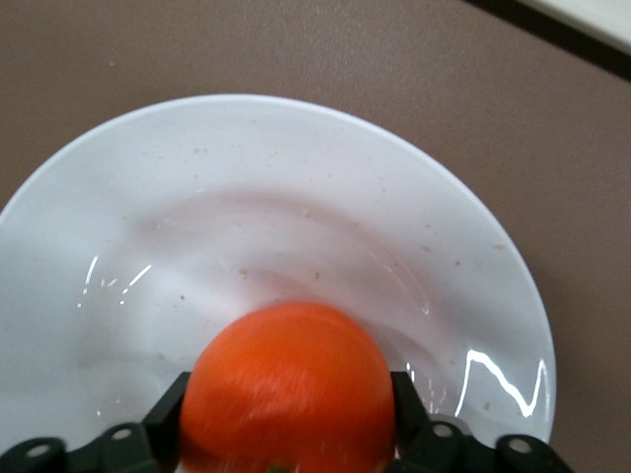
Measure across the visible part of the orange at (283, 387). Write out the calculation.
Actual size ≈ 6.7 cm
Endpoints: (187, 387), (390, 387)
Apparent size = 390 - 187 = 203 px
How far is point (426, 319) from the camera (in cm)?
16.0
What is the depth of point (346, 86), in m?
0.147
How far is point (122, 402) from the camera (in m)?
0.182
